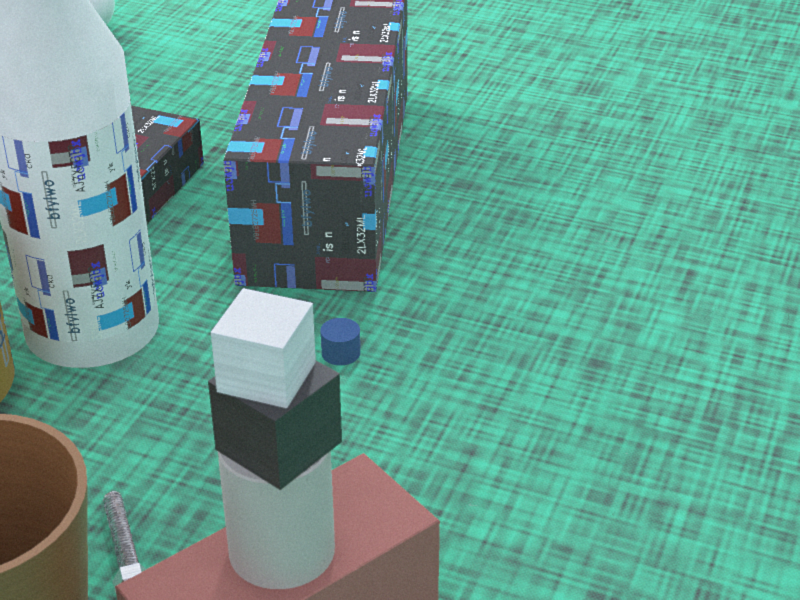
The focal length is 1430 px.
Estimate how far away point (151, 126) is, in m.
0.768
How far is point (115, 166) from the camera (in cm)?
60.3
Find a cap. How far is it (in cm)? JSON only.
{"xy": [340, 341], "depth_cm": 64.4}
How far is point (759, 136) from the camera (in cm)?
81.5
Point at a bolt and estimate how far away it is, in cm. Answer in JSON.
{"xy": [121, 538], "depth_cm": 55.4}
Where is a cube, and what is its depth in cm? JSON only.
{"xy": [279, 429], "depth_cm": 44.0}
